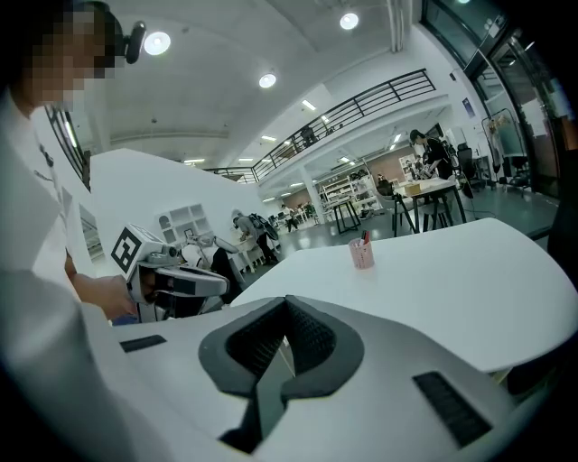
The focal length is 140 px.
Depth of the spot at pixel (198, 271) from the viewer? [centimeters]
20.0 cm
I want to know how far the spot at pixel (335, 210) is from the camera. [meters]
3.143 m
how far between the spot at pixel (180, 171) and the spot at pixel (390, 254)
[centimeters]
367.4 cm
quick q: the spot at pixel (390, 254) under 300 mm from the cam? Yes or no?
no
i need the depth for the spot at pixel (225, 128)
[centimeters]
490.7 cm
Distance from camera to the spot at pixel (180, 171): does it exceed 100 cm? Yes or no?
yes
